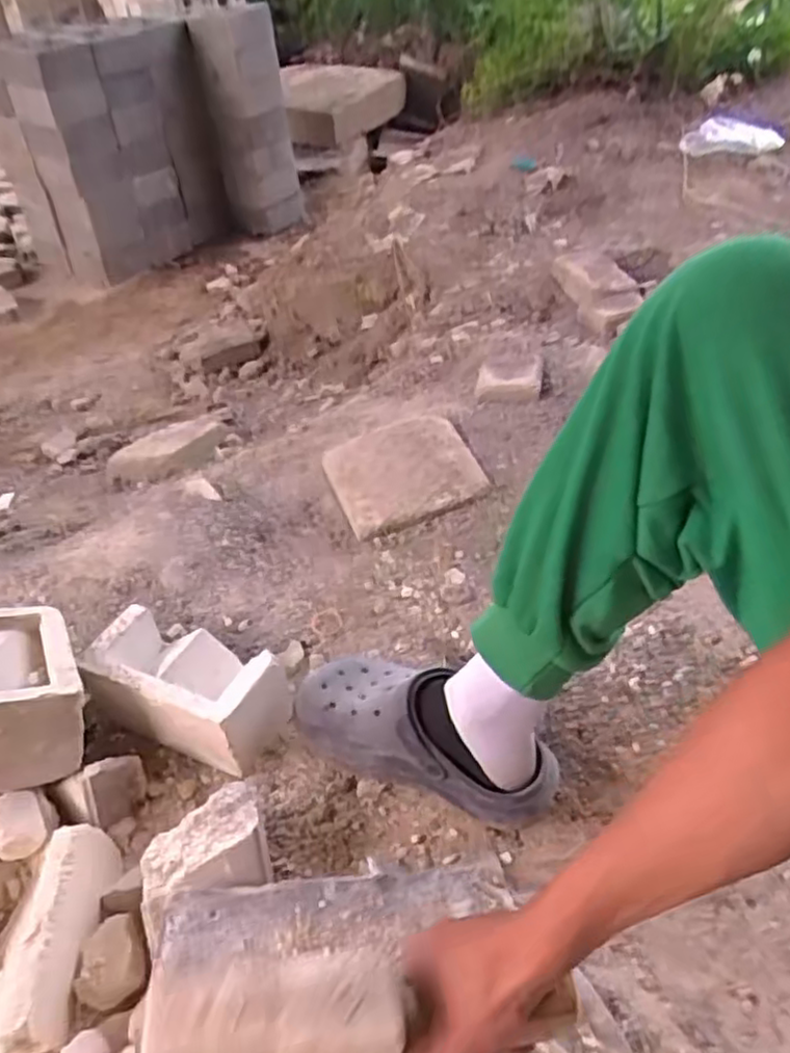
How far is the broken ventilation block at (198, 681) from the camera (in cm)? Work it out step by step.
Edges: (93, 639), (285, 732)
Real size ~ 23.2 cm
Size in the image = sqrt((285 - 93)**2 + (732 - 639)**2) = 213 px
Focal length ~ 720 px
Distance = focal length * real size / size in the image = 720 * 23.2 / 213 = 78.4 cm
